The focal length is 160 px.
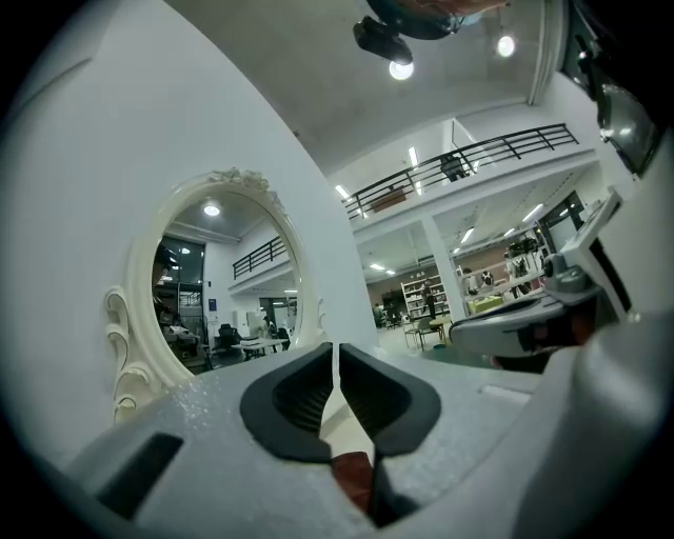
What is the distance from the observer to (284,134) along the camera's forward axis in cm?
89.3

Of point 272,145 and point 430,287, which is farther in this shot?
point 430,287

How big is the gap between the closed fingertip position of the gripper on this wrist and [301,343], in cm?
45.0

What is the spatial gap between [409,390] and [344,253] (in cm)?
112.3

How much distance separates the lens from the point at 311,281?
2.062 feet

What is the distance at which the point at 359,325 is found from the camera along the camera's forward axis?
97.8 cm

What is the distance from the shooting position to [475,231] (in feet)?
12.74

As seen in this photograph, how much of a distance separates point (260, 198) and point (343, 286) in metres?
0.64

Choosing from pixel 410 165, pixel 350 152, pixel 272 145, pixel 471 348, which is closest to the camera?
pixel 471 348

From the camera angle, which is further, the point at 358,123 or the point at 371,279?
the point at 371,279

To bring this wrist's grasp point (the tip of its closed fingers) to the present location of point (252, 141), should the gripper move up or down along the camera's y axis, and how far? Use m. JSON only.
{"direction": "up", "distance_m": 0.628}

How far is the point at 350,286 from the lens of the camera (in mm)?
1043

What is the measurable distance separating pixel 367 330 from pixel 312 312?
642 mm

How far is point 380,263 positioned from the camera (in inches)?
207.06

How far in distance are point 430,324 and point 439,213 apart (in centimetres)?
242.1

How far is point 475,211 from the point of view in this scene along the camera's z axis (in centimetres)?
301.4

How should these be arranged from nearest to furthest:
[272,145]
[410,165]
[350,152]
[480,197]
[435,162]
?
[272,145] < [480,197] < [435,162] < [350,152] < [410,165]

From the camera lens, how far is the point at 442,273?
2.66m

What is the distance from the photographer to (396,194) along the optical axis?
3355mm

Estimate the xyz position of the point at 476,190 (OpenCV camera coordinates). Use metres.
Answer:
(2.856, -1.608, 2.508)

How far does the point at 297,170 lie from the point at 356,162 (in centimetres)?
432.9

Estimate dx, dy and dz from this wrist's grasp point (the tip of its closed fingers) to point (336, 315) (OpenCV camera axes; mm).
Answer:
(-22, 179, 633)

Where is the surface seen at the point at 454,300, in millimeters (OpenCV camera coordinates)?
(2111, 620, 2518)

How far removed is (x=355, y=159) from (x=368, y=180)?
0.89m

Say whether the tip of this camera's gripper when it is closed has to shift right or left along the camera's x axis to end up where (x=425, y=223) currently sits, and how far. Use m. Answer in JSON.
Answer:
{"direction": "right", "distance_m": 1.707}

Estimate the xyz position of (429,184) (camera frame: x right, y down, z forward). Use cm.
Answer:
(202.6, -186.3, 308.2)

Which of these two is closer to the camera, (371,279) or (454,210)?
(454,210)
